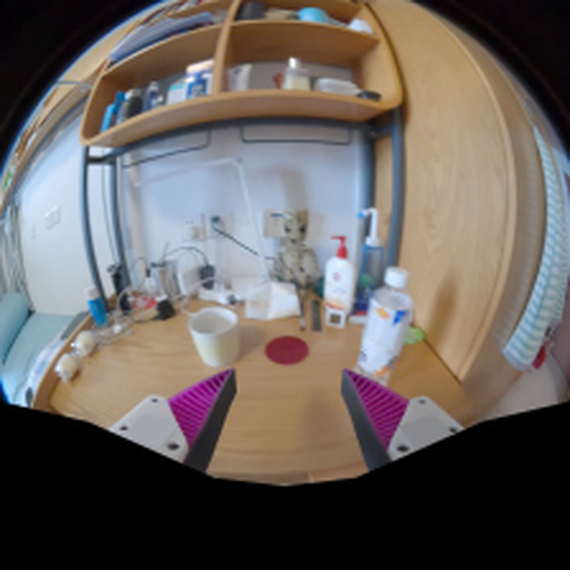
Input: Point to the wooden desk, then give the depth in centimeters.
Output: <286, 433>, 26.2 cm
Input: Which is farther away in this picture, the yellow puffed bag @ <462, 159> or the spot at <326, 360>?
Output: Not in frame.
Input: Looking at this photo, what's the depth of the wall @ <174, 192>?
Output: 59.5 cm.
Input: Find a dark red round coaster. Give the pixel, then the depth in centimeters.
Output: <288, 352>, 42.7 cm
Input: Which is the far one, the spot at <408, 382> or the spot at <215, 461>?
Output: The spot at <408, 382>.
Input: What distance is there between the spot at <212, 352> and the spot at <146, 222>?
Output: 53.6 cm.
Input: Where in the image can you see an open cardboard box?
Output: Not in frame.
